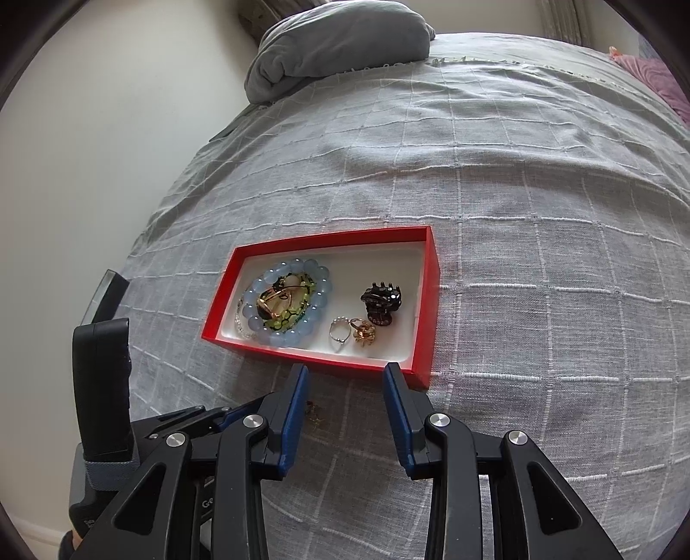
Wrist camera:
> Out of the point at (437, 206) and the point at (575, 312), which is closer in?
the point at (575, 312)
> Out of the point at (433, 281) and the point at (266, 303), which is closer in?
the point at (433, 281)
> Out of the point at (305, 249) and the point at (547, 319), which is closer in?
the point at (547, 319)
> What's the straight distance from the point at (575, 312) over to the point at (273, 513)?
around 287 mm
